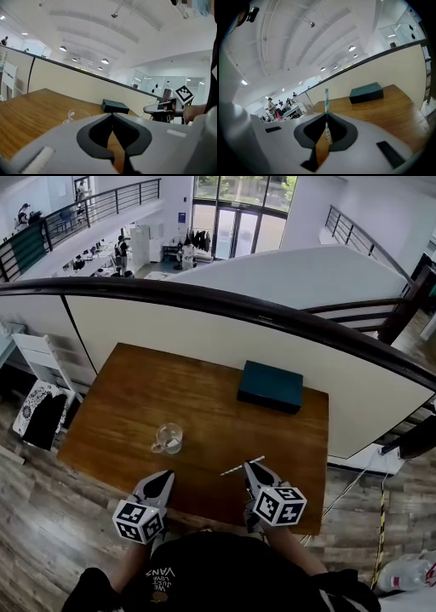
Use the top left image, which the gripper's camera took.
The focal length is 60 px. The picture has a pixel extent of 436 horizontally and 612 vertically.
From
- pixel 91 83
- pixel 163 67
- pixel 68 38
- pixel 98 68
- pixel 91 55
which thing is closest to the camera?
pixel 91 83

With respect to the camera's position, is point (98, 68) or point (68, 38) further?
point (98, 68)

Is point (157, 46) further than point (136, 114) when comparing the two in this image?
Yes

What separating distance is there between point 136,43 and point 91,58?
4261 millimetres

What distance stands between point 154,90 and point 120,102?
4.021 meters

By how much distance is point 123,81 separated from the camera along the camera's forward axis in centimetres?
401.8

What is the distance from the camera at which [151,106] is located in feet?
0.648

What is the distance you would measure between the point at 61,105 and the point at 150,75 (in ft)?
16.117

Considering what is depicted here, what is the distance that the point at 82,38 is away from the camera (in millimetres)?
3409

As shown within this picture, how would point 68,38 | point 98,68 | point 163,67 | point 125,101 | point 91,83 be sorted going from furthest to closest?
point 98,68 > point 68,38 > point 163,67 > point 125,101 > point 91,83

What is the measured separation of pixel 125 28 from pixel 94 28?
1.682m

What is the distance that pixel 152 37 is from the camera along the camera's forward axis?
1.816 meters

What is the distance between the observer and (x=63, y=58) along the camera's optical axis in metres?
4.595

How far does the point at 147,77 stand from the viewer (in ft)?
13.461

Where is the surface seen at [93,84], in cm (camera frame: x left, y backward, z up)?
(14.8, -60.5, 2.6)

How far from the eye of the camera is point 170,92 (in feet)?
3.692

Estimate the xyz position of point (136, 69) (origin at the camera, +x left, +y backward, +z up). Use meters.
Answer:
(-1.950, -3.943, 1.212)

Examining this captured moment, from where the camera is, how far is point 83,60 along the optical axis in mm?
5797

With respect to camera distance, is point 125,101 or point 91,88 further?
point 125,101

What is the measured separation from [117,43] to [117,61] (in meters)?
1.914

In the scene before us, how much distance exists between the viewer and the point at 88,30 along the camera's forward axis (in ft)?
8.951

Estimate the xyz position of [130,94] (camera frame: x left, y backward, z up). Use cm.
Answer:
(-26.9, -73.2, -9.6)

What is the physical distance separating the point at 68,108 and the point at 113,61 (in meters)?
5.463
